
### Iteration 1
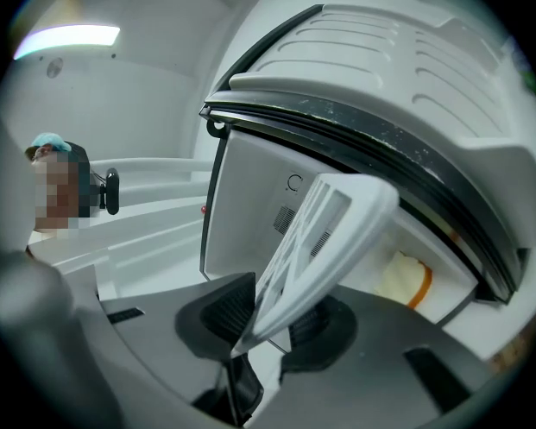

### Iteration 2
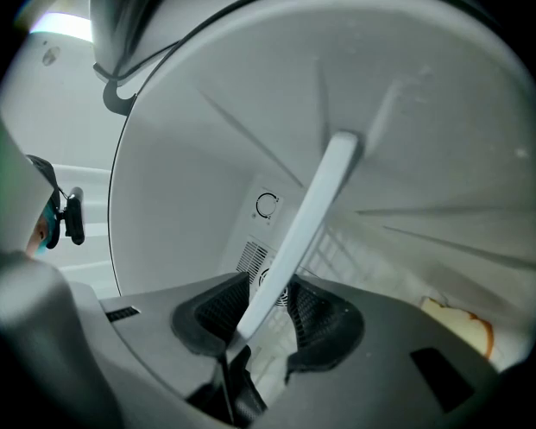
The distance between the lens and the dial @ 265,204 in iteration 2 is 9.1 in.
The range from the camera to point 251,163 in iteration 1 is 10.1 in.
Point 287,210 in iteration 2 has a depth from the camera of 8.4 in.
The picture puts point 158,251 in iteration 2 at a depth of 5.6 in.
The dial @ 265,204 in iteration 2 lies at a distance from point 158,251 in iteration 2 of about 7.2 in.
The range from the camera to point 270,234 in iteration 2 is 9.0 in.
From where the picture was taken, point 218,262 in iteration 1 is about 14.4 in away.
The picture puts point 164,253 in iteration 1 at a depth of 30.0 in.
